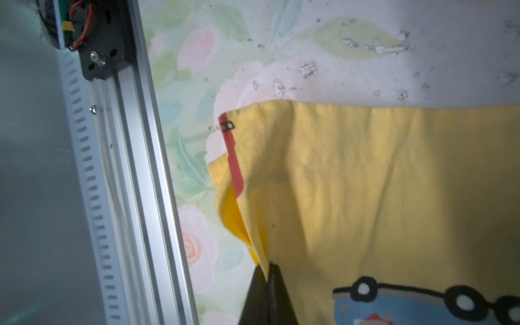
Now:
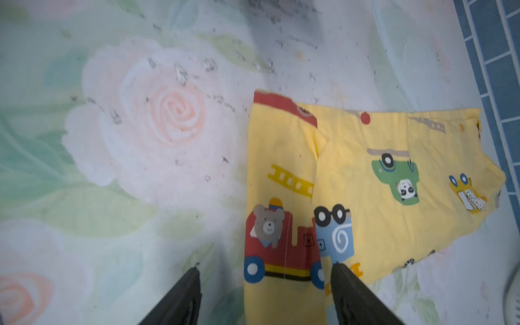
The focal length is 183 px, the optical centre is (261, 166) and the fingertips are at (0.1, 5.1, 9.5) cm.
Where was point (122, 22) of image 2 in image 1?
[236, 53]
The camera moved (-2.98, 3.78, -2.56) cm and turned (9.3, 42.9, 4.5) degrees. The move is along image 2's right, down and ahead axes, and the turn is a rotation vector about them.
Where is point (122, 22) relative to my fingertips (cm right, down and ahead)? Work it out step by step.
Match in image 1: (236, 53)
Lens distortion: small
Without the rotation = (236, 53) rotated by (-9.3, -42.9, -4.5) degrees = (39, 53)
Shift in x = 39 - 122 = -83 px
Pixels from centre = 39 - 261 = -222 px
Depth = (focal length * move right - pixels from centre * move ahead) / shift = (183 * (-2.98) - (-222) * (-2.56)) / (-83) = (-545.34 - 568.32) / (-83) = -1113.66 / (-83) = 13.4 cm
Right of the camera ~ -10.2 cm
Down from the camera ~ -9.9 cm
From the fingertips = (right, down, depth) - fingertips = (-10.2, -9.9, 13.4) - (0.1, 5.1, 9.5) = (-10.3, -15.0, 3.9) cm
Between the fingers? no
